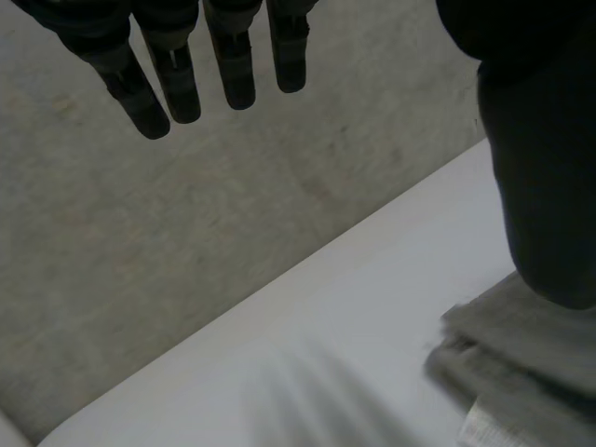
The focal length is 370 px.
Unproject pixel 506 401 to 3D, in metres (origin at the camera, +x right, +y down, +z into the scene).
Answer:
(0.112, 0.095, 0.195)

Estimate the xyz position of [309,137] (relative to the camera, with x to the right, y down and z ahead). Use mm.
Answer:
(19, -161, 661)

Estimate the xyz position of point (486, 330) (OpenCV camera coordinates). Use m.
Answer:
(0.127, 0.070, 0.246)

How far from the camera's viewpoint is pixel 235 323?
0.56 m

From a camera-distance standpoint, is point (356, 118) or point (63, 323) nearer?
point (63, 323)

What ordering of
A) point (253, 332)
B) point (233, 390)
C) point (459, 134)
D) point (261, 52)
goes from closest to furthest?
point (233, 390), point (253, 332), point (261, 52), point (459, 134)

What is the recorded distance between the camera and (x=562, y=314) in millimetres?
221

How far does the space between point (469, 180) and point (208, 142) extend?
432 millimetres

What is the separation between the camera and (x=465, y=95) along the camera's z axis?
0.76 meters

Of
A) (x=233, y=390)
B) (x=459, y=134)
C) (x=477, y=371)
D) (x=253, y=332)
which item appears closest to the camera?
(x=477, y=371)

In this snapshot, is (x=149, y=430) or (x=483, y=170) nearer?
(x=149, y=430)

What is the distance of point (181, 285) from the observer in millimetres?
611

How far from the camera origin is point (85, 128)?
21.49 inches

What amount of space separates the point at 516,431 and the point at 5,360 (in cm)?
66.2

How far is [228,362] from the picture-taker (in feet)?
1.48

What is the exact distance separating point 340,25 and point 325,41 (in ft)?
0.14

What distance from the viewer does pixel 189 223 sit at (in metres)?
0.61

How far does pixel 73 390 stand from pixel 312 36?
0.71 meters

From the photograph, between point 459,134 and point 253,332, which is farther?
point 459,134

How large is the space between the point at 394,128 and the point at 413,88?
0.307ft

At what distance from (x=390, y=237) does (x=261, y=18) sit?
426 mm

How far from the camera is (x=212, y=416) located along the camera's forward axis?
1.190 feet

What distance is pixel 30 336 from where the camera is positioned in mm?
548
